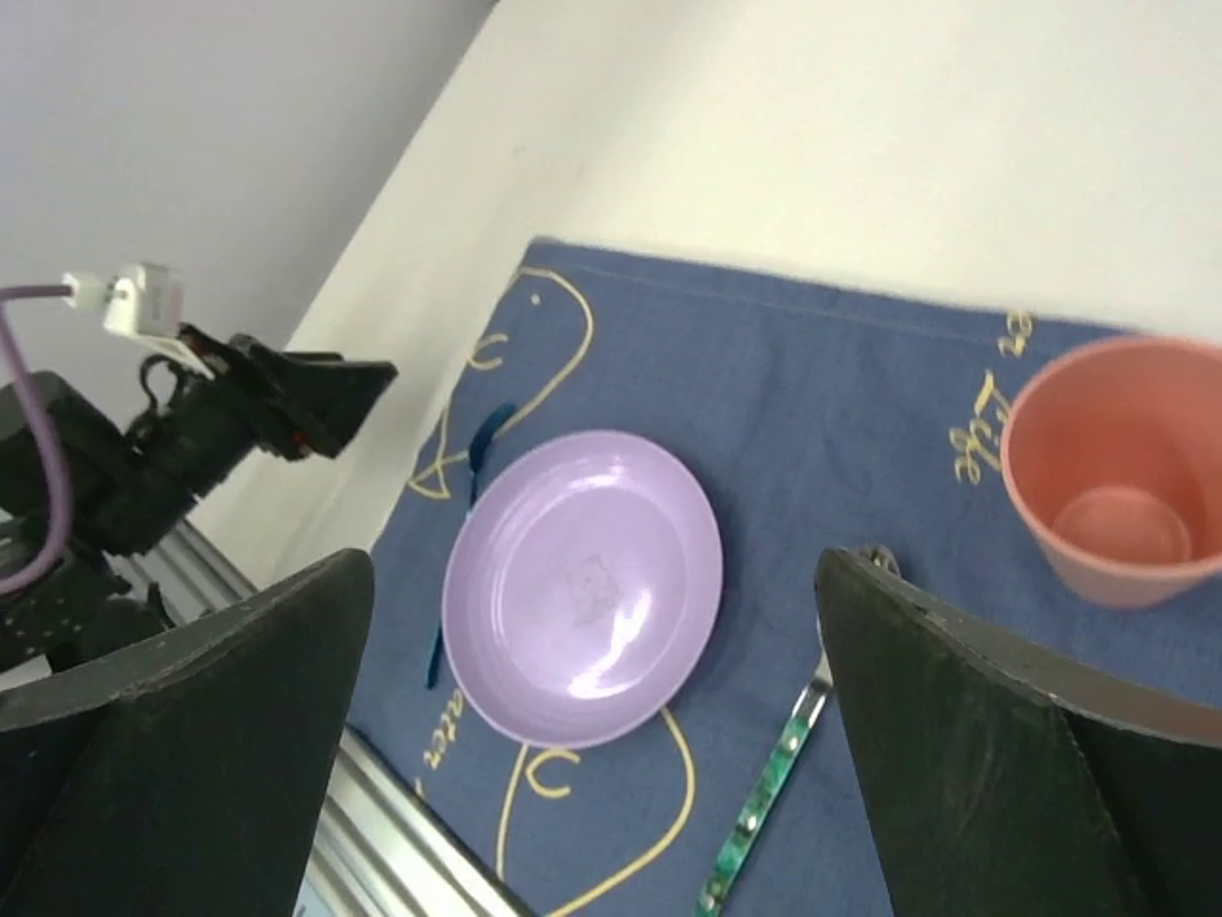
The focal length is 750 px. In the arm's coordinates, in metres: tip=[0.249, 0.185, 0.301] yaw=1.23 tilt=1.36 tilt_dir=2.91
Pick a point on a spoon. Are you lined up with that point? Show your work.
Spoon: at (774, 795)
Spot straight below the gripper: (865, 726)
Offset right in the picture ~ -0.049 m
Offset up in the picture ~ -0.031 m
Picture right, in the arm's axes = (cos(yaw), sin(yaw)) = (cos(1.23), sin(1.23)) = (0.334, 0.942)
Picture up, in the arm's axes = (-sin(yaw), cos(yaw)) = (-0.942, 0.334)
Move = offset right * picture right + offset up * picture up = -0.049 * (0.334, 0.942) + (-0.031) * (-0.942, 0.334) = (0.013, -0.057) m
New position = tip + move = (0.249, 0.185) + (0.013, -0.057) = (0.262, 0.128) m
Length of the move = sqrt(0.013**2 + (-0.057)**2) = 0.058 m
Lined up (within 0.02 m)? 0.058 >= 0.02, so no
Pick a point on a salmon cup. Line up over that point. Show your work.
Salmon cup: at (1117, 469)
Spot straight below the gripper: (865, 726)
Offset right in the picture ~ 0.135 m
Offset up in the picture ~ 0.101 m
Picture right, in the arm's axes = (cos(yaw), sin(yaw)) = (cos(1.23), sin(1.23)) = (0.334, 0.942)
Picture up, in the arm's axes = (-sin(yaw), cos(yaw)) = (-0.942, 0.334)
Move = offset right * picture right + offset up * picture up = 0.135 * (0.334, 0.942) + 0.101 * (-0.942, 0.334) = (-0.050, 0.161) m
New position = tip + move = (0.249, 0.185) + (-0.050, 0.161) = (0.199, 0.346) m
Length of the move = sqrt((-0.050)**2 + 0.161**2) = 0.169 m
Lined up before moving (within 0.02 m)? 0.169 >= 0.02, so no
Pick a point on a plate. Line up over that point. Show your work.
Plate: at (583, 591)
Spot straight below the gripper: (865, 726)
Offset right in the picture ~ -0.164 m
Offset up in the picture ~ 0.094 m
Picture right, in the arm's axes = (cos(yaw), sin(yaw)) = (cos(1.23), sin(1.23)) = (0.334, 0.942)
Picture up, in the arm's axes = (-sin(yaw), cos(yaw)) = (-0.942, 0.334)
Move = offset right * picture right + offset up * picture up = -0.164 * (0.334, 0.942) + 0.094 * (-0.942, 0.334) = (-0.143, -0.123) m
New position = tip + move = (0.249, 0.185) + (-0.143, -0.123) = (0.106, 0.062) m
Length of the move = sqrt((-0.143)**2 + (-0.123)**2) = 0.189 m
Lined up before moving (within 0.02 m)? 0.189 >= 0.02, so no
